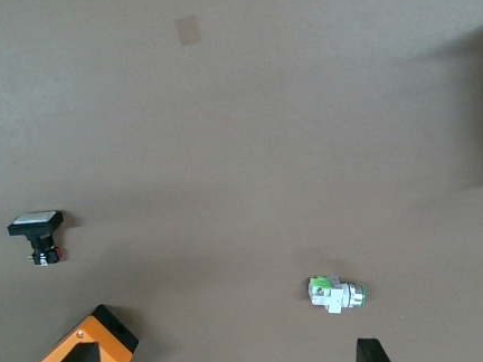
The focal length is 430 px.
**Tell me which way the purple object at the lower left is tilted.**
The object at the lower left is orange and black, not purple, and it sits diagonally, rising towards the right.

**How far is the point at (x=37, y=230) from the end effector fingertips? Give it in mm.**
397 mm

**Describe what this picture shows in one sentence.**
A plain greyish-beige surface seen from above, with a small black device on the left, a white and green component on the right, an orange and black object at the lower left, and dark gripper fingertips at the bottom edge.

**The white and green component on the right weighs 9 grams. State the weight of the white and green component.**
The white and green component weighs 9 grams.

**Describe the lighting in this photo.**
Soft, somewhat dim, with diffuse shadows

